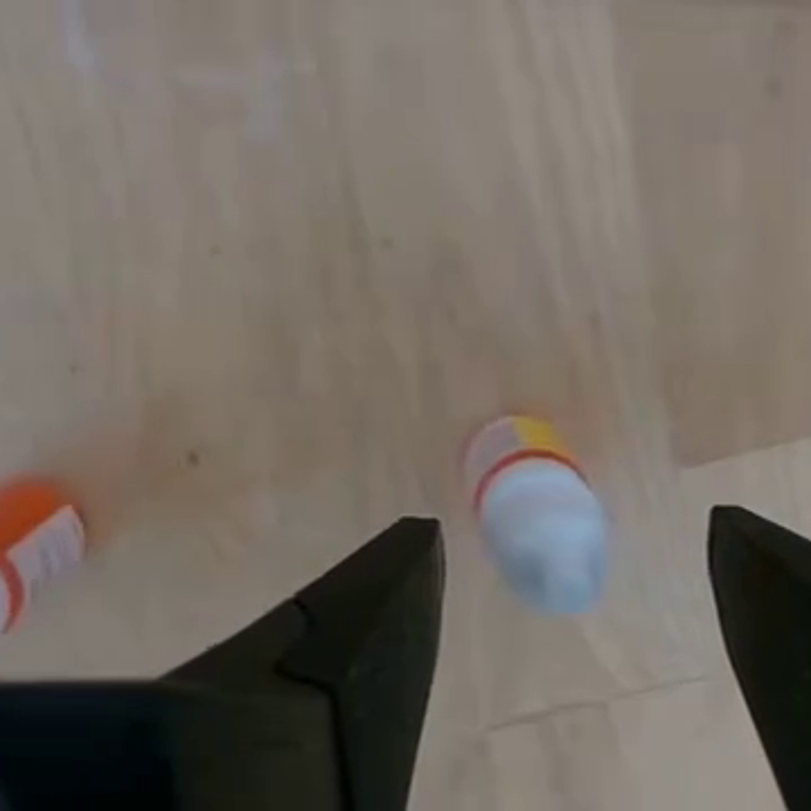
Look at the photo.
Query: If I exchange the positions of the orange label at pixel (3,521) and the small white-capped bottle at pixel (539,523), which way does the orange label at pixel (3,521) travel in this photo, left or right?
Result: right
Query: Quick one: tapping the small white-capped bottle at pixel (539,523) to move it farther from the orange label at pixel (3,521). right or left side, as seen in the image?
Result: left
